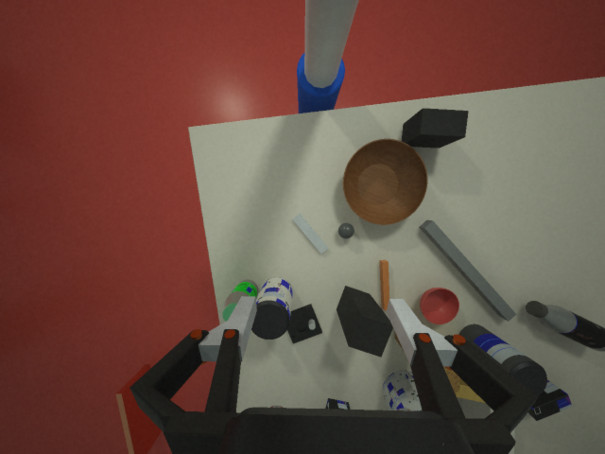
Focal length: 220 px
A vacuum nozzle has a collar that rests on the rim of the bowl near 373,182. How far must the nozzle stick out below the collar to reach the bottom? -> 4 cm.
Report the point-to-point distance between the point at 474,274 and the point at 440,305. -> 9 cm.
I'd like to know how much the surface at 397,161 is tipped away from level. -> 41 degrees.
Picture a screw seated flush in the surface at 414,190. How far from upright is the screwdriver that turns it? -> 48 degrees.
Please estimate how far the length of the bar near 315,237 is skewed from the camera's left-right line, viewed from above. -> 50 degrees.
